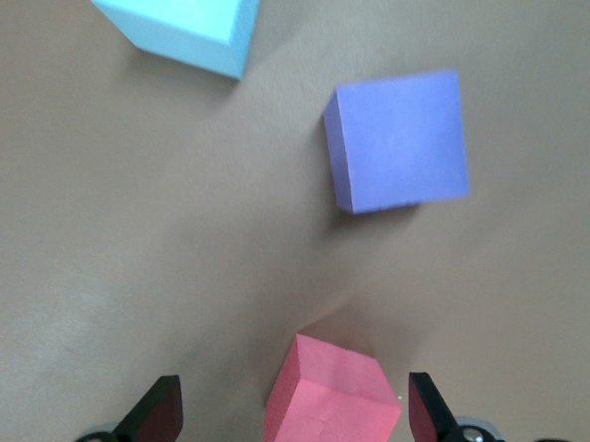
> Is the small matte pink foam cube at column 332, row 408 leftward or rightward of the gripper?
Right.
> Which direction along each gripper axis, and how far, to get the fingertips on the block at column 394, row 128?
Right by 4.6 centimetres / up by 11.0 centimetres / forward by 3.1 centimetres.
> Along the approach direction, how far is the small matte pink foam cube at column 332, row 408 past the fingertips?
~3.6 centimetres.
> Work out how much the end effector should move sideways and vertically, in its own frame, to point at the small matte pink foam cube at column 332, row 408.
Right by 1.8 centimetres / down by 3.4 centimetres.
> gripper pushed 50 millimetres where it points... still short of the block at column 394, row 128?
Nope.
